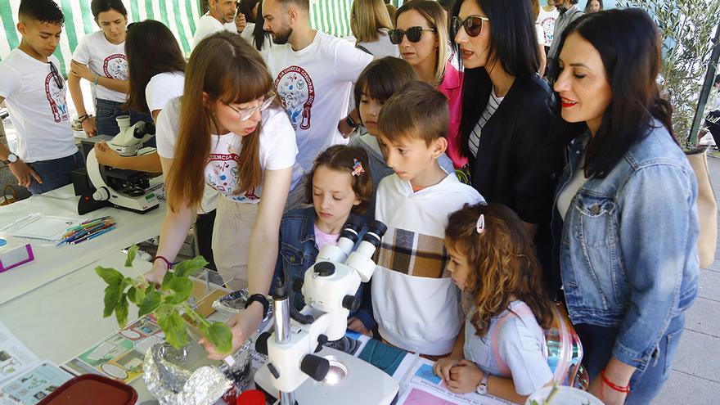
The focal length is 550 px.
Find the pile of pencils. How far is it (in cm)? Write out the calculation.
Location: (87, 231)
Endpoints: (56, 245), (114, 220)
Size in the image = sqrt((114 - 56)**2 + (245 - 220)**2) = 63 px
Physical size ~ 20.1 cm
Distance = focal length * physical size / size in the image = 550 * 20.1 / 63 = 175.5 cm
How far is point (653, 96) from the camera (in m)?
1.116
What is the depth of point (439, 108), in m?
1.356
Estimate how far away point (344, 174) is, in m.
1.413
